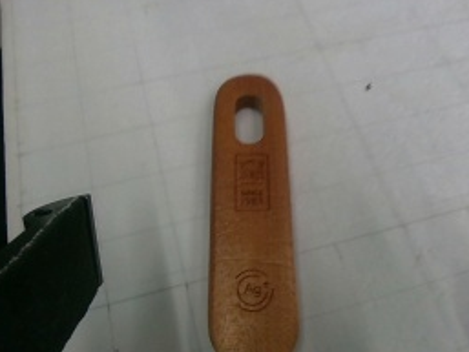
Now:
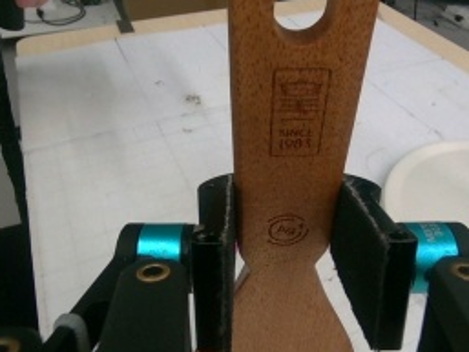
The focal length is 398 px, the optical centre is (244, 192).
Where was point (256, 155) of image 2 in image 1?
moved
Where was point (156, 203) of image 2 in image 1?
[238, 32]
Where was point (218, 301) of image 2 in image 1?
on the gripper
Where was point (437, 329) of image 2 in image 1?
on the gripper
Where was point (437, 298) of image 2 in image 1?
on the gripper
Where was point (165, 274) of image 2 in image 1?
on the gripper
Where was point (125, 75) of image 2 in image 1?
out of view
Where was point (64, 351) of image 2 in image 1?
on the gripper
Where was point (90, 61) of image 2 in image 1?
out of view
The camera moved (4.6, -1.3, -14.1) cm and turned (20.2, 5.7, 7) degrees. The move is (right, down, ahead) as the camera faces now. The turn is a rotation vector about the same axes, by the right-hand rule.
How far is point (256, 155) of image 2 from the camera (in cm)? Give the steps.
Same point in image 1: it moved, so can't triangulate
Depth by eye ≈ 8.8 cm
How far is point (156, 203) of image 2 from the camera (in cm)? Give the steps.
Same point in image 1: (238, 32)
Lens distortion: small
With the camera's turn undone = (238, 32) rotated by (-20.2, -5.7, -7) degrees = (190, 183)
Disparity in x = 190 - 156 = 34 px
Pixels from centre = 190 - 244 = -54 px
Depth = (focal length * move right - pixels from centre * move ahead) / disparity = (398 * 4.6 - (-54) * (-14.1)) / 34 = (1830.8 - 761.4) / 34 = 1069.4 / 34 = 31.5 cm
